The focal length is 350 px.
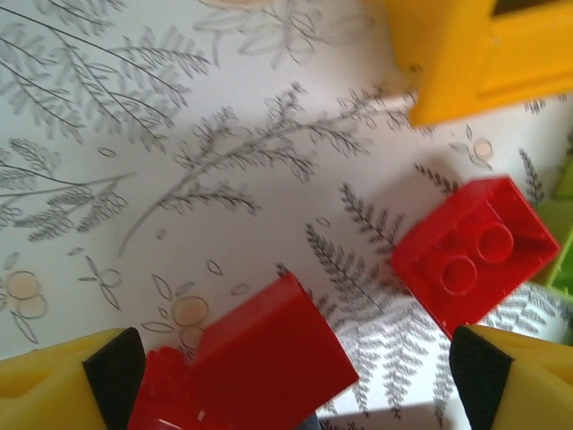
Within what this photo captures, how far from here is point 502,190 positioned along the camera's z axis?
0.112 meters

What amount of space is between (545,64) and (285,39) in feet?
0.265

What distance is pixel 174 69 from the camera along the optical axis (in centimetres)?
12.1

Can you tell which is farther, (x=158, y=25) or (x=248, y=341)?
(x=158, y=25)

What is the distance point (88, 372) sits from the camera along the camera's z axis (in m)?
0.071

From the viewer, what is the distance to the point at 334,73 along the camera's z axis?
0.127 meters

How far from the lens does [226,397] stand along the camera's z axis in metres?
0.098

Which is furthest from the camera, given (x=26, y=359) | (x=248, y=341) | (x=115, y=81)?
(x=115, y=81)

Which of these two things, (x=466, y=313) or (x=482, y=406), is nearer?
(x=482, y=406)

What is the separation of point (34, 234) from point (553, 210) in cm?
18.4

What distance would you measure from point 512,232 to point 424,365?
0.198 ft

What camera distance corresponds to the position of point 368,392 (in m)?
0.134

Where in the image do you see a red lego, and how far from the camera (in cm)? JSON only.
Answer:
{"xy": [269, 354], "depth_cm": 9.7}

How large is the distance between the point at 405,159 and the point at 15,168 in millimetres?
138

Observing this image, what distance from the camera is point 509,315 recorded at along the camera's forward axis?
0.137 metres

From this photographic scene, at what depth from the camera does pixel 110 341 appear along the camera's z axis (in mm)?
81

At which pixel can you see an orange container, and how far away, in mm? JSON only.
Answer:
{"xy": [466, 53], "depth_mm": 83}

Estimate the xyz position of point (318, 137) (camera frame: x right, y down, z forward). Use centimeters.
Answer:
(1.0, -2.8, 12.7)

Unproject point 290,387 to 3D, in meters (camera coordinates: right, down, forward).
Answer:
(0.000, 0.049, 0.098)
